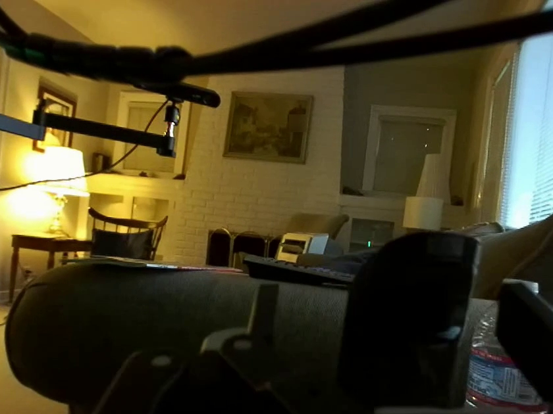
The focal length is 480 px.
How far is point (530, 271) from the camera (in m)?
0.678
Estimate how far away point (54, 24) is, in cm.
353.7
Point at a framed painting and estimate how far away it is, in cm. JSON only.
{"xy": [268, 127], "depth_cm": 401.6}
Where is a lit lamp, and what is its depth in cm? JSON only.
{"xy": [64, 171], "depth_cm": 427.6}
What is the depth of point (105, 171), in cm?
440.5
